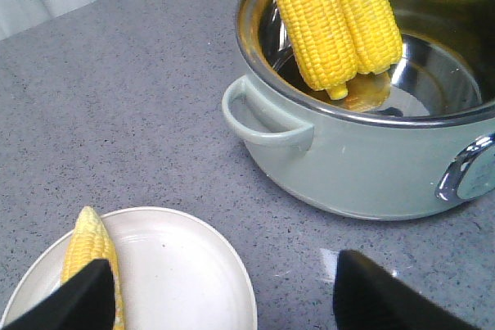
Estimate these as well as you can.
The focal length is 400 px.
<question>If we only count the gripper's forward direction, how far is the cream plate from the fingertips? Roughly is fine.</question>
<answer>The forward offset of the cream plate from the gripper's fingertips along the approach axis is 165 millimeters.</answer>
<question>nearest to the jaws — the pot or the corn at pixel (316, 24)?</question>
<answer>Weighing the pot against the corn at pixel (316, 24), the one closer to the hand is the pot.</answer>
<question>How far should the hand move laterally to line up with the cream plate? Roughly is fine.</question>
<answer>In the left-right direction, the cream plate is displaced from the claw by 25 millimeters to the left.</answer>
<question>What vertical correction in the tool frame aligns the tool tip with the cream plate? Roughly is fine.</question>
<answer>Relative to where the jaws point in the wrist view, the cream plate is 139 millimeters down.</answer>
